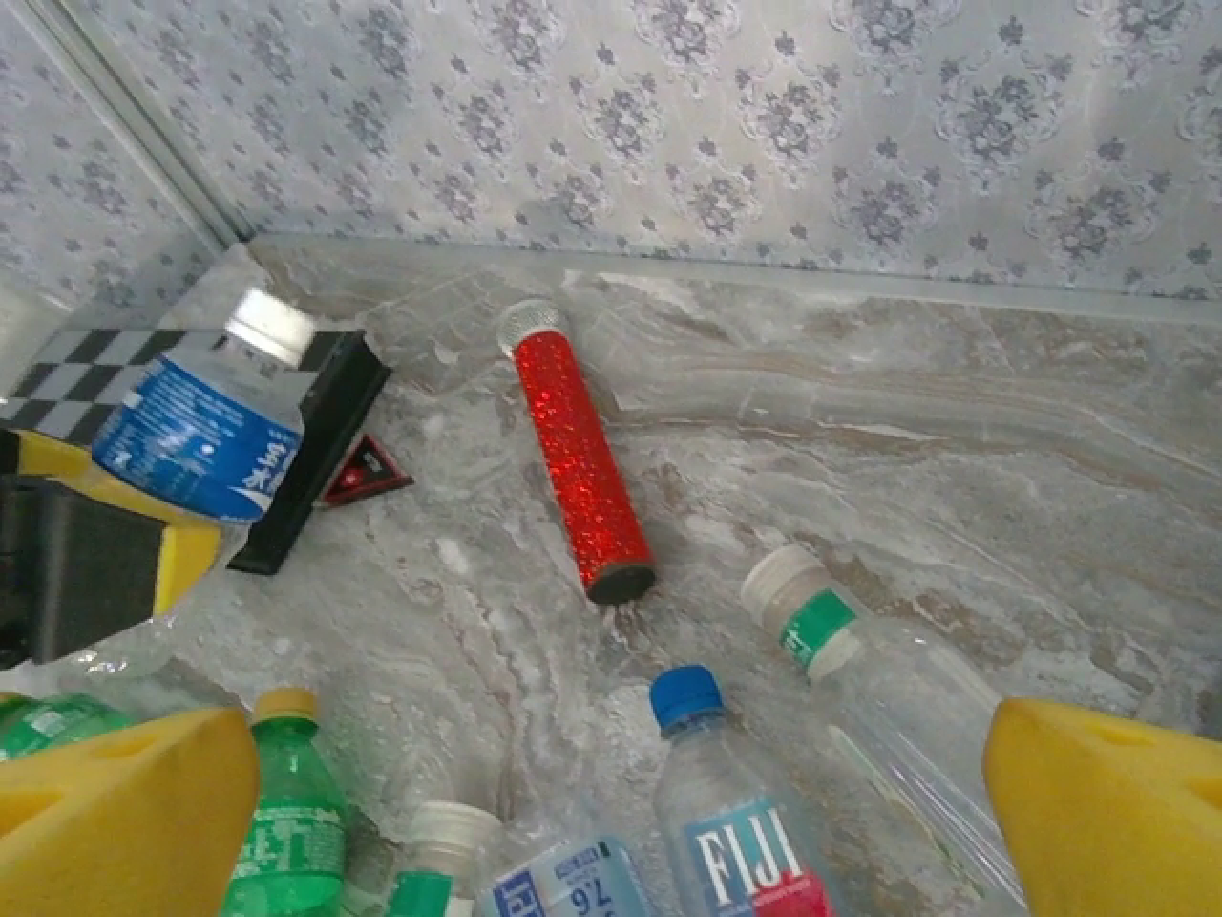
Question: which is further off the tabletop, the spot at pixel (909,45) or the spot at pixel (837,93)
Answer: spot at pixel (909,45)

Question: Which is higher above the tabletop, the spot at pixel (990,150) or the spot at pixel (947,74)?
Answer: spot at pixel (947,74)

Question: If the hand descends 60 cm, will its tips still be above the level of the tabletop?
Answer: no

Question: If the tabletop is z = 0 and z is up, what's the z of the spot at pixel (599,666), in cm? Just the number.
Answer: 0.0

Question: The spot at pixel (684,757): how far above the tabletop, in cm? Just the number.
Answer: 4.1

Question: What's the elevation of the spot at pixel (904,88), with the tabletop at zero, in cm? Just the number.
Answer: 11.7

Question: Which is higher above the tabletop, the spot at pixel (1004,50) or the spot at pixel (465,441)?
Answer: spot at pixel (1004,50)

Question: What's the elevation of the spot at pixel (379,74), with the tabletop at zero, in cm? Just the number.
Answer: 14.2

